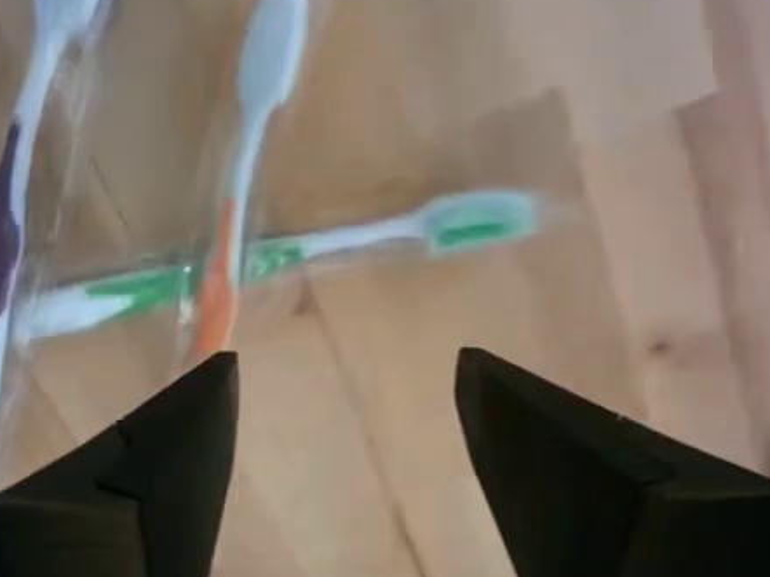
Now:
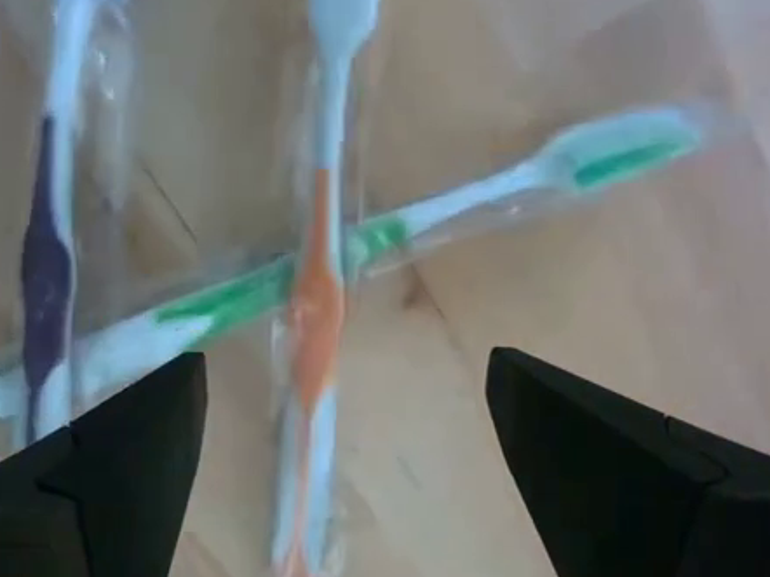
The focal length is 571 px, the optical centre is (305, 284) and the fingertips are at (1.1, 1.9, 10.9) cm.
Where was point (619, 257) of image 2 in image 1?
[471, 303]
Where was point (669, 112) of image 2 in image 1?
[523, 199]
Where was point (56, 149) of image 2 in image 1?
[18, 149]
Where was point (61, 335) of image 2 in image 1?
[4, 295]
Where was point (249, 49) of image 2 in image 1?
[190, 94]
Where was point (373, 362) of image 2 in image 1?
[262, 355]
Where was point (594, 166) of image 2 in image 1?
[454, 231]
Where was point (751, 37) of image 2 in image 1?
[603, 148]
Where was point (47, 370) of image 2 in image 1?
out of view
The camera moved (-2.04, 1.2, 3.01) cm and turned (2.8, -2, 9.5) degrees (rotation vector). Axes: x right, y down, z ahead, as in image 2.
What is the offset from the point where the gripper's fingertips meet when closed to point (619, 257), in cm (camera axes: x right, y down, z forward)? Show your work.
Same point in image 1: (471, 303)
Lens distortion: small
With the camera's turn undone = (471, 303) rotated by (-2.8, 2, -9.5) degrees = (496, 302)
Shift in x = 496 - 619 = -123 px
Pixels from centre = 496 - 305 = 191 px
Depth = (focal length * move right - pixels from centre * move ahead) / shift = (571 * (-2.04) - 191 * 3.01) / (-123) = (-1164.84 - 574.91) / (-123) = -1739.75 / (-123) = 14.1 cm
Right of the camera = (x - centre x) * depth / focal length = (619 - 305) * 14.1 / 571 = 7.8 cm
Down from the camera = (y - centre y) * depth / focal length = (257 - 284) * 14.1 / 571 = -0.7 cm
Offset = (right, down, depth) - fingertips = (7.8, -0.7, 14.1) - (1.1, 1.9, 10.9) = (6.7, -2.6, 3.2) cm
Between the fingers? no
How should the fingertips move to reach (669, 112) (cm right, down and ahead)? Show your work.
Same point in image 1: (523, 199)
Lens distortion: small
With the camera's turn undone = (523, 199) rotated by (-2.8, 2, -9.5) degrees = (529, 190)
Shift in x = 529 - 669 = -140 px
Pixels from centre = 529 - 305 = 224 px
Depth = (focal length * move right - pixels from centre * move ahead) / shift = (571 * (-2.04) - 224 * 3.01) / (-140) = (-1164.84 - 674.24) / (-140) = -1839.08 / (-140) = 13.1 cm
Right of the camera ~ 8.5 cm
Down from the camera ~ -4.0 cm
Offset = (right, down, depth) - fingertips = (8.5, -4.0, 13.1) - (1.1, 1.9, 10.9) = (7.4, -5.9, 2.2) cm
Between the fingers? no
